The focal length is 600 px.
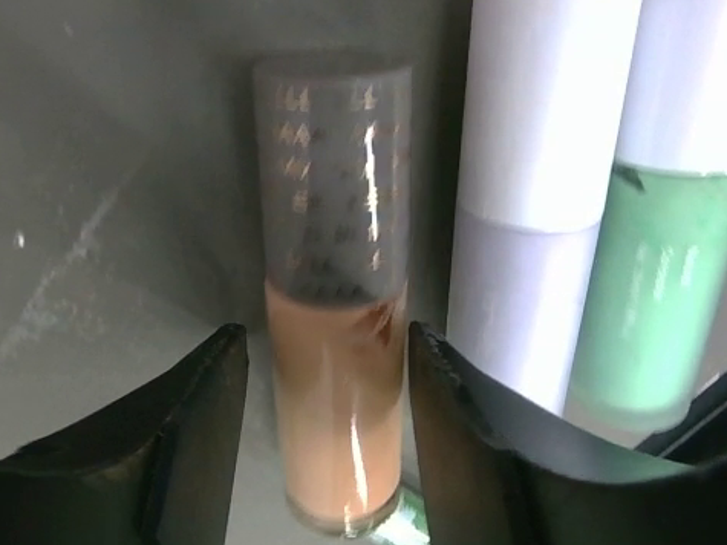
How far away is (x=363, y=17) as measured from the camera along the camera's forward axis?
0.399 ft

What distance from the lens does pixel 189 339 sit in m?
0.150

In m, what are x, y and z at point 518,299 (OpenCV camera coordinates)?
(0.033, 0.006, 0.131)

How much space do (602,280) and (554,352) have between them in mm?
19

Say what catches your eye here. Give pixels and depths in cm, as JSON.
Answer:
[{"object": "orange tube", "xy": [337, 429], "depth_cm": 13.7}, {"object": "lavender-white tube", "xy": [531, 199], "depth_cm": 12.0}, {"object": "mint green tube", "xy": [669, 276], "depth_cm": 13.6}]

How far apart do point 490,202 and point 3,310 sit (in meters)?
0.114

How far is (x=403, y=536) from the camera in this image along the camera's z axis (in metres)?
0.183

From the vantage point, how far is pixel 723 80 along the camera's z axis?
0.115 meters

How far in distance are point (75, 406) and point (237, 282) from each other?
2.22 inches

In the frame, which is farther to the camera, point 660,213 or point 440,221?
point 440,221

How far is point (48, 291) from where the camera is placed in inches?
5.33

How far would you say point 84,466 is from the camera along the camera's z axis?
6.4 centimetres

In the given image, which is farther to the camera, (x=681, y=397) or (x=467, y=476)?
(x=681, y=397)

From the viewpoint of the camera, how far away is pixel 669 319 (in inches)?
5.58

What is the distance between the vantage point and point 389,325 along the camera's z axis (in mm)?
131

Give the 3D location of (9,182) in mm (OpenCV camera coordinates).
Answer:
(-76, -19, 122)

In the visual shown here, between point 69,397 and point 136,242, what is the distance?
0.049m
